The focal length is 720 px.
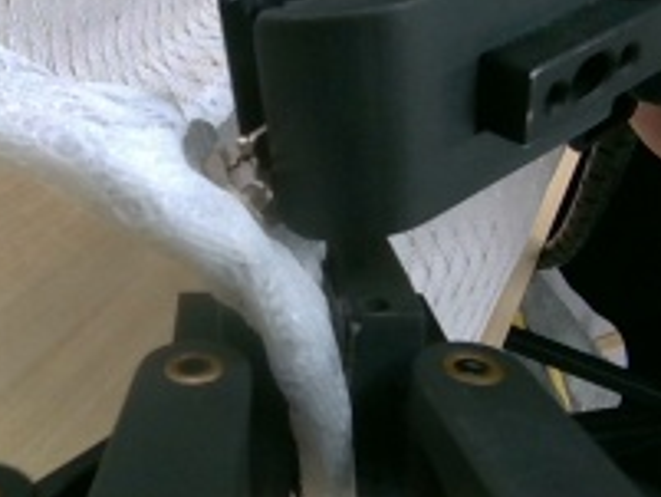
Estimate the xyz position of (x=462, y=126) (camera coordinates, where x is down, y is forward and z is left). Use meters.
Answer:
(-0.012, 0.072, -0.013)

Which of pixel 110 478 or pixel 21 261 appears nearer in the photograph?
pixel 110 478

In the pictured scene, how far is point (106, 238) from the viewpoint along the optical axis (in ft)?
0.516

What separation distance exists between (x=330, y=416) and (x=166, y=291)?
0.316ft

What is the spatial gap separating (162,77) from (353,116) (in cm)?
12.2

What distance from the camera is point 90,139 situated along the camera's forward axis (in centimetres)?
7.2

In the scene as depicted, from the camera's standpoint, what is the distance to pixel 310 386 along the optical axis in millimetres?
76

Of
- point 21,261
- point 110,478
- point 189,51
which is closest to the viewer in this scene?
point 110,478

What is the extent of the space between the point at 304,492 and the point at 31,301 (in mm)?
83

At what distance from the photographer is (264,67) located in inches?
2.36

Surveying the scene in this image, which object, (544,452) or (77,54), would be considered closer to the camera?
(544,452)

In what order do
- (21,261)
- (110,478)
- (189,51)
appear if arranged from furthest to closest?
(189,51) → (21,261) → (110,478)

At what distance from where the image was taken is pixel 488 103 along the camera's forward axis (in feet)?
0.231

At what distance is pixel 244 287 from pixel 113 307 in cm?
8.9

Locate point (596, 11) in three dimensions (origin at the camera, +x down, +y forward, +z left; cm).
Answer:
(-2.2, 6.8, -2.4)

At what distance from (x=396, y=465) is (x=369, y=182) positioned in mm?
31

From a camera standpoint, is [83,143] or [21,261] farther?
[21,261]

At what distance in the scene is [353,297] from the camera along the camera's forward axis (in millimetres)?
77

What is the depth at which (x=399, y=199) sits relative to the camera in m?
0.073

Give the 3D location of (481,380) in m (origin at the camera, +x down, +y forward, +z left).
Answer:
(0.012, 0.071, -0.014)

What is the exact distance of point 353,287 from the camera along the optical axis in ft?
0.257

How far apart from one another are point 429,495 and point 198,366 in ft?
0.082

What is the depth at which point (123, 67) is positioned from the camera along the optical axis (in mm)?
171
